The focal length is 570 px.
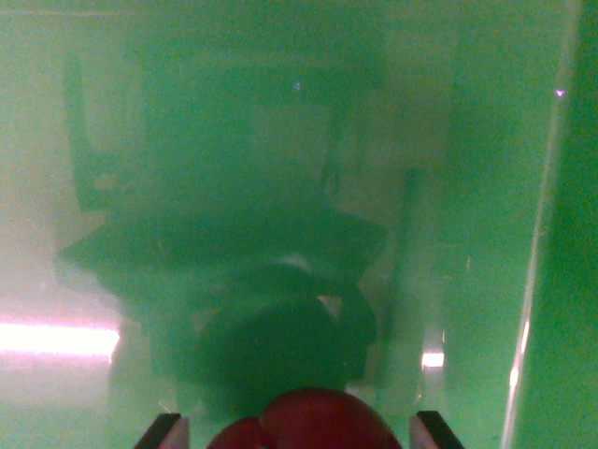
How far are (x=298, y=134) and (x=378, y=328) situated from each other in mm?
61

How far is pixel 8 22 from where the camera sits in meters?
0.130

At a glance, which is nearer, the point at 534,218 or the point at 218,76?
the point at 218,76

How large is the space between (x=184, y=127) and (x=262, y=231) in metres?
0.033

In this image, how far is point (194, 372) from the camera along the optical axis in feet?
0.523

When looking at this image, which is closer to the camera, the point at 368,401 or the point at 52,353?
the point at 52,353

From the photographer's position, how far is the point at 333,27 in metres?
0.142

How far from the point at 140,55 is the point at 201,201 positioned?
38mm

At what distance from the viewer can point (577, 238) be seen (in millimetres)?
155

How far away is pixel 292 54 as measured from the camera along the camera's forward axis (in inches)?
5.60

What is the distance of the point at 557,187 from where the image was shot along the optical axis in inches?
6.35

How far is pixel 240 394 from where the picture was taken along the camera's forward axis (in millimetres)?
164

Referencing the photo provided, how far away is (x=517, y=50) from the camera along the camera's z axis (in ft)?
0.496

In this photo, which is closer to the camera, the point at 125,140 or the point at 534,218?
the point at 125,140

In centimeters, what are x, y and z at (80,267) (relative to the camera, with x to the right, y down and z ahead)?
(-5.7, 0.9, 14.7)

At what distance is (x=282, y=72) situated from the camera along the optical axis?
0.143m

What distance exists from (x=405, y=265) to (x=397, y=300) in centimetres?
1.1

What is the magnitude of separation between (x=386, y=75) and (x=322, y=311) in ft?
0.218

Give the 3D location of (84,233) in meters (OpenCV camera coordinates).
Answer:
(-0.055, 0.001, 0.145)

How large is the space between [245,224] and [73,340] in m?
0.054

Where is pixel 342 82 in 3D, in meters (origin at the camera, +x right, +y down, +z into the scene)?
(0.010, -0.038, 0.146)
